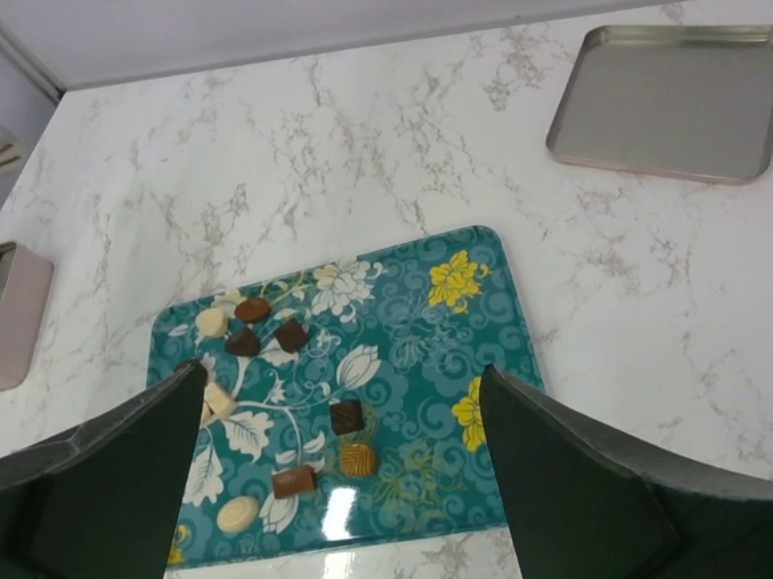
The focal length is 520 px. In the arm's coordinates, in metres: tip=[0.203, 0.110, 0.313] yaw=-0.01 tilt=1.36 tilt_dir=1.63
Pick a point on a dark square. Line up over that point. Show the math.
Dark square: at (345, 417)
Going straight down, the gripper lands at: (468, 507)
Error right in the picture ≈ -0.095 m
Error up in the picture ≈ 0.077 m
Picture right, in the arm's axes = (cos(yaw), sin(yaw)) = (cos(-0.01), sin(-0.01)) = (1.000, -0.010)
Picture up, in the arm's axes = (-sin(yaw), cos(yaw)) = (0.010, 1.000)
Move = error right × picture right + error up × picture up = -0.095 × (1.000, -0.010) + 0.077 × (0.010, 1.000) = (-0.094, 0.078) m
Goal = tip + move = (0.203, 0.110) + (-0.094, 0.078) = (0.109, 0.188) m
Length of the move = √((-0.094)² + 0.078²) = 0.122 m
Already lined up (within 0.02 m)? 0.122 ≥ 0.02, so no
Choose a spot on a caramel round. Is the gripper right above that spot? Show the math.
Caramel round: at (359, 457)
Going straight down, the gripper lands at: (468, 507)
Error right in the picture ≈ -0.081 m
Error up in the picture ≈ 0.041 m
Picture right, in the arm's axes = (cos(yaw), sin(yaw)) = (cos(-0.01), sin(-0.01)) = (1.000, -0.010)
Picture up, in the arm's axes = (-sin(yaw), cos(yaw)) = (0.010, 1.000)
Move = error right × picture right + error up × picture up = -0.081 × (1.000, -0.010) + 0.041 × (0.010, 1.000) = (-0.081, 0.042) m
Goal = tip + move = (0.203, 0.110) + (-0.081, 0.042) = (0.122, 0.152) m
Length of the move = √((-0.081)² + 0.042²) = 0.091 m
Lined up (within 0.02 m)? 0.091 ≥ 0.02, so no
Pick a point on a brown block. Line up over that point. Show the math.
Brown block: at (292, 482)
Going straight down, the gripper lands at: (468, 507)
Error right in the picture ≈ -0.142 m
Error up in the picture ≈ 0.025 m
Picture right, in the arm's axes = (cos(yaw), sin(yaw)) = (cos(-0.01), sin(-0.01)) = (1.000, -0.010)
Picture up, in the arm's axes = (-sin(yaw), cos(yaw)) = (0.010, 1.000)
Move = error right × picture right + error up × picture up = -0.142 × (1.000, -0.010) + 0.025 × (0.010, 1.000) = (-0.142, 0.026) m
Goal = tip + move = (0.203, 0.110) + (-0.142, 0.026) = (0.061, 0.136) m
Length of the move = √((-0.142)² + 0.026²) = 0.144 m
Already lined up (within 0.02 m)? 0.144 ≥ 0.02, so no
